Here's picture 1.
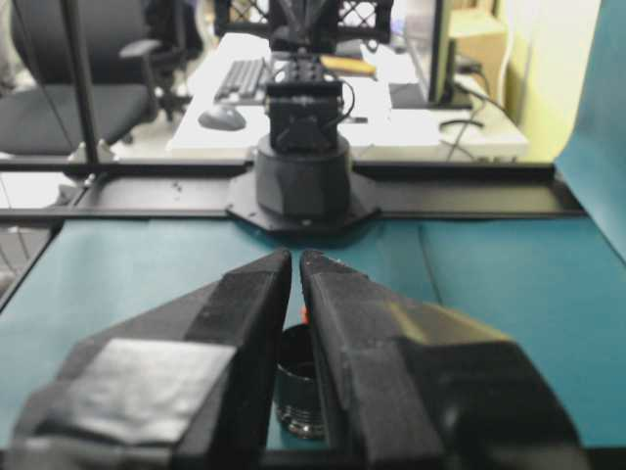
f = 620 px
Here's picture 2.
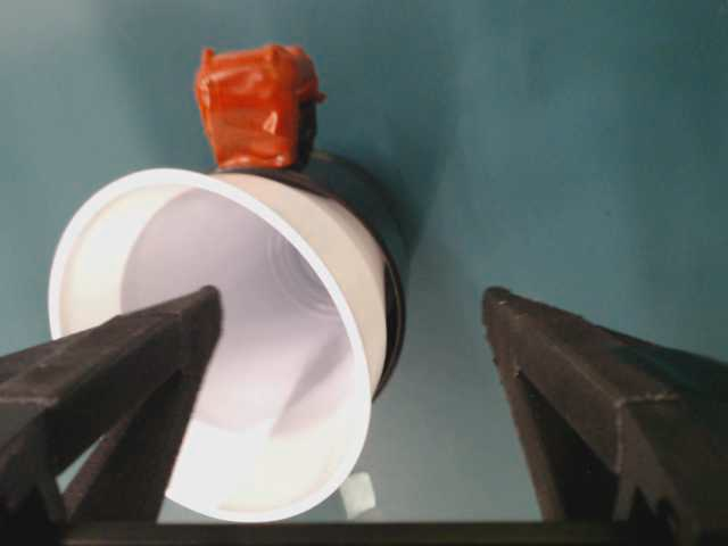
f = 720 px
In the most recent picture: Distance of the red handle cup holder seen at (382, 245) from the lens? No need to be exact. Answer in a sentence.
The range from the camera to the red handle cup holder seen at (382, 245) is 0.17 m.
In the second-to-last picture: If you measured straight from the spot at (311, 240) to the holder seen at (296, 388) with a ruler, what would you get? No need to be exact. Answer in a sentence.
The estimated distance from the holder seen at (296, 388) to the spot at (311, 240) is 0.31 m.
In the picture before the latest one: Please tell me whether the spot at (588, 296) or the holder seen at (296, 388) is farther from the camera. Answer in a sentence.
Out of the spot at (588, 296) and the holder seen at (296, 388), the one further from the camera is the spot at (588, 296).
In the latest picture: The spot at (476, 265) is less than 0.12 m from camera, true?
no
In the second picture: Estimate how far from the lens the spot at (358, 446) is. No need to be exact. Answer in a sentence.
The estimated depth of the spot at (358, 446) from the camera is 0.15 m.
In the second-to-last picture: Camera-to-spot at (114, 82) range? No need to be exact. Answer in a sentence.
Relative to the camera, the spot at (114, 82) sits at a depth of 2.11 m.
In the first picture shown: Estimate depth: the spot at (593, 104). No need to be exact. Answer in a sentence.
The camera's distance to the spot at (593, 104) comes out to 0.77 m.
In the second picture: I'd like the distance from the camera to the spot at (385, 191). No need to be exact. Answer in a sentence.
Relative to the camera, the spot at (385, 191) sits at a depth of 0.23 m.
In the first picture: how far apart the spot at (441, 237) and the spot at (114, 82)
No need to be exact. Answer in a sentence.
The Euclidean distance from the spot at (441, 237) to the spot at (114, 82) measures 1.74 m.
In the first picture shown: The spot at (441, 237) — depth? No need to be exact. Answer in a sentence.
Relative to the camera, the spot at (441, 237) sits at a depth of 0.73 m.
